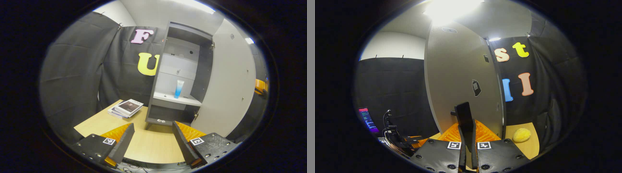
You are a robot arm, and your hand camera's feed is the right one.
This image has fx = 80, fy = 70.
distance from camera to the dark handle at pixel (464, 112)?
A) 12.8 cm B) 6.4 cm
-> A) 12.8 cm
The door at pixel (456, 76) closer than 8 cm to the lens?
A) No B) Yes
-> A) No
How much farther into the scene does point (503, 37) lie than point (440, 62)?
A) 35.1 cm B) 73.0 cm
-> B) 73.0 cm
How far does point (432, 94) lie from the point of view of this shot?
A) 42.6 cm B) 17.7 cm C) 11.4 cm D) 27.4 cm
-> C) 11.4 cm
